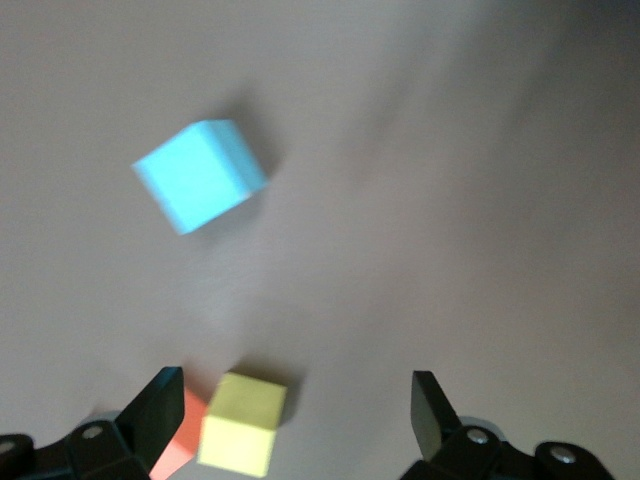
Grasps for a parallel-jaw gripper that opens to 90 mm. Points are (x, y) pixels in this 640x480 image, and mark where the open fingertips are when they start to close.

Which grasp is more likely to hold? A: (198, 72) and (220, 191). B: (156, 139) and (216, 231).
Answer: B

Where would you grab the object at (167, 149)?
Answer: [[194, 115], [221, 226]]

